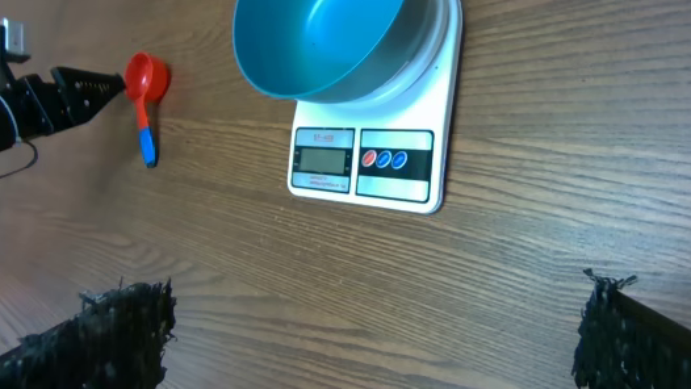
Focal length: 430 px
the white scale at (371, 141) forward distance from tips along the gripper's pointing direction - 25 centimetres
the blue bowl at (333, 9) forward distance from tips along the gripper's pointing direction - 32 centimetres
the blue bowl at (333, 9) offset left or right of the fingertips - 4 centimetres to the left
